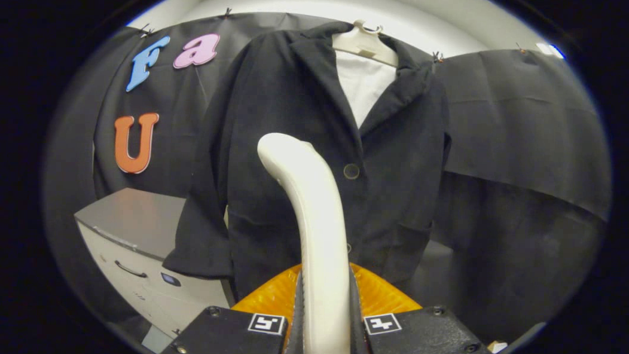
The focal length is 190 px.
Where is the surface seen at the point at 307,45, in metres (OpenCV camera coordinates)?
(-0.017, -0.239, 0.234)

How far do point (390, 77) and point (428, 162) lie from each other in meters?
0.178

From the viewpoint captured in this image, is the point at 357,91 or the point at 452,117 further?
the point at 452,117

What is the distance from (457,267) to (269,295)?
32.87 inches

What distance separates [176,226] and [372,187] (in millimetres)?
437

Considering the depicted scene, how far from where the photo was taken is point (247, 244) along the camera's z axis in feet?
0.807

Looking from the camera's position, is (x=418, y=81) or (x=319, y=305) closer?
(x=319, y=305)

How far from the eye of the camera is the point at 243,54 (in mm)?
256

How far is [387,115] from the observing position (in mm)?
245

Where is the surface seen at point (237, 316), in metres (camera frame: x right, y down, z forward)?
(-0.036, 0.069, 0.057)

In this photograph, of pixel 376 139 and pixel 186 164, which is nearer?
pixel 376 139

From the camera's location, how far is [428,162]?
0.279 m

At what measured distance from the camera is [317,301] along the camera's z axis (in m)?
0.085

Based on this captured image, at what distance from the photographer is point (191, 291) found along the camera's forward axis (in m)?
0.262

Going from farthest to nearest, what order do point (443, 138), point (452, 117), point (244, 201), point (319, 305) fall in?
point (452, 117), point (443, 138), point (244, 201), point (319, 305)

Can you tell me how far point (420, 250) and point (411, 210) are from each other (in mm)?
109

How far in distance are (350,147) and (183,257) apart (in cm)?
33.1

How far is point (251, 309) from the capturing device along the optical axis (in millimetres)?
71

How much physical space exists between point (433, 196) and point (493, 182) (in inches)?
17.69

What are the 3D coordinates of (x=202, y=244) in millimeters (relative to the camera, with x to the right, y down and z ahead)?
(-195, 127, 269)

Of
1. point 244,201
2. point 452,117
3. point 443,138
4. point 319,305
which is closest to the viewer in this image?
point 319,305

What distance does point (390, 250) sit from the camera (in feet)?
0.901

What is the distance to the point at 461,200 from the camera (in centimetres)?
61.6
